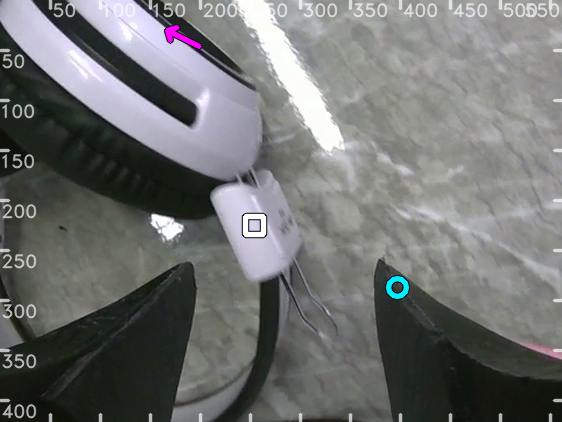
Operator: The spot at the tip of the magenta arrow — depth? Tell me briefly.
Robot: Roughly 5.4 inches from the viewpoint.
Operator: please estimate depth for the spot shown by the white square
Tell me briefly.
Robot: Around 6.0 inches.
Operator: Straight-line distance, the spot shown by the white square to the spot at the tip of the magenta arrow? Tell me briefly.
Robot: Estimated: 2.6 inches.
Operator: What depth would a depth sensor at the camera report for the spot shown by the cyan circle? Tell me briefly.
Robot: Roughly 4.6 inches.
